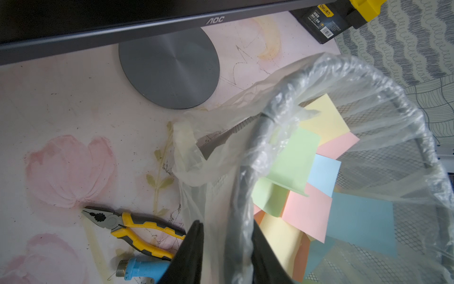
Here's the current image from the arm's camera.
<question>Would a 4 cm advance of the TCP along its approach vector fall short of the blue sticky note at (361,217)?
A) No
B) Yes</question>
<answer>B</answer>
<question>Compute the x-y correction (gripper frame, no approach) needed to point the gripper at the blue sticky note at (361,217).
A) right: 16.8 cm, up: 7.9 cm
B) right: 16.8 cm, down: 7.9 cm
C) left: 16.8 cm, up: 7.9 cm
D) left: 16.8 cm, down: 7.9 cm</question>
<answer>B</answer>
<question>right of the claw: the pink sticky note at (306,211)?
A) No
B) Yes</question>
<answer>B</answer>
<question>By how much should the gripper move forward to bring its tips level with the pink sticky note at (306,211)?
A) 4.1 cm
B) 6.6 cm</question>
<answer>B</answer>
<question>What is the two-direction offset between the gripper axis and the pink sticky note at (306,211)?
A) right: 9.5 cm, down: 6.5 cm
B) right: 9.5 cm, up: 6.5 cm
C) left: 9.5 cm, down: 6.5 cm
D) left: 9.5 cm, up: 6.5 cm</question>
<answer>A</answer>
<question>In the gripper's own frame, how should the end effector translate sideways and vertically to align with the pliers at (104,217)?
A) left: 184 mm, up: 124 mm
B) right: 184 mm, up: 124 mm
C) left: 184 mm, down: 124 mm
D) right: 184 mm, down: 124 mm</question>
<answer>C</answer>
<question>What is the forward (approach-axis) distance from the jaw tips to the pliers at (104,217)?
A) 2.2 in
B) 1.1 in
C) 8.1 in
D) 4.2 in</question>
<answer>D</answer>
